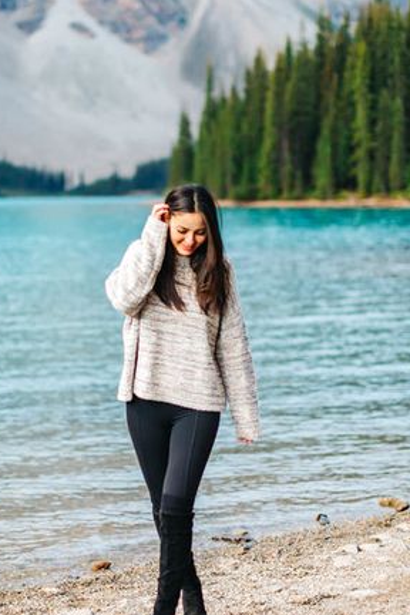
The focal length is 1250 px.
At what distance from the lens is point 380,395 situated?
834 inches

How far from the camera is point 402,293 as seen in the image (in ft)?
133

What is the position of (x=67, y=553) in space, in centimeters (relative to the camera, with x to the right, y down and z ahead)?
(-128, 228, 1158)

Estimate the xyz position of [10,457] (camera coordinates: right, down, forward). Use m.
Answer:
(-2.56, 1.98, 16.40)

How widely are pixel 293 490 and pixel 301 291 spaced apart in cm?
2807

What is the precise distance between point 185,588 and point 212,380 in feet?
5.10

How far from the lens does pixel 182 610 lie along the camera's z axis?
8.95 metres

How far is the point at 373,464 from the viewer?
15648 mm

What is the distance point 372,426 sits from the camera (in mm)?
18177

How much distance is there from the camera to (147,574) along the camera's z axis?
10.4 meters

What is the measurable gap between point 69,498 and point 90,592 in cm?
414

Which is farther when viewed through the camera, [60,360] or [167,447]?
[60,360]

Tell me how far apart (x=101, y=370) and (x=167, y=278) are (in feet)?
56.9

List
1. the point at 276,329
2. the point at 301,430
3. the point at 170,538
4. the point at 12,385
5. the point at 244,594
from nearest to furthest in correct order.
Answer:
the point at 170,538 < the point at 244,594 < the point at 301,430 < the point at 12,385 < the point at 276,329

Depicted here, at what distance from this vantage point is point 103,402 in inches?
825

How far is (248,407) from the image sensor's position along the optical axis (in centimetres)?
793

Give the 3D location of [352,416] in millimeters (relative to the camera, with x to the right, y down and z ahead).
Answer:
(2246, 1661, 19063)

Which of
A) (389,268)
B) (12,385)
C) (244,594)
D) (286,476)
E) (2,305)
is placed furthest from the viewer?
(389,268)

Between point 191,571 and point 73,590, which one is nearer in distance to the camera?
point 191,571

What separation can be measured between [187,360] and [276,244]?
62079mm

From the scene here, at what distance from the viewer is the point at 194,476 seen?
7.76 m

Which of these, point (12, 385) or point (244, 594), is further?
point (12, 385)

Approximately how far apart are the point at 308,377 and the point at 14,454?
8.11m
